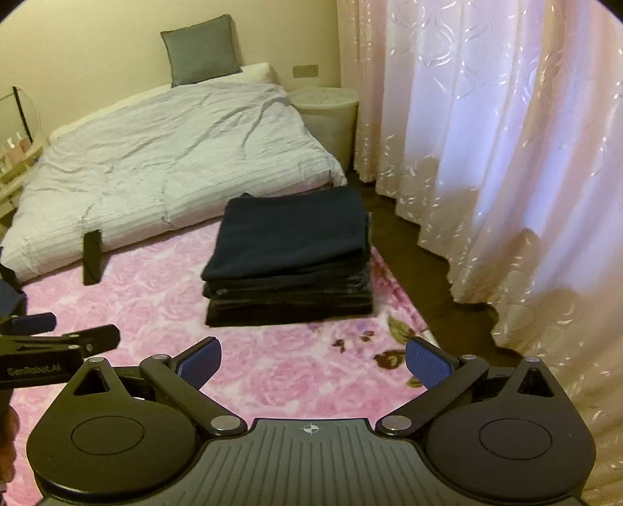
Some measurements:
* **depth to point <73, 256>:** 26.0 inches
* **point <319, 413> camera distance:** 18.3 inches
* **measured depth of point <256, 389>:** 19.9 inches
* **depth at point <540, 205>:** 25.6 inches
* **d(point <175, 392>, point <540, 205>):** 38.0 inches
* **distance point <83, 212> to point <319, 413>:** 33.3 inches
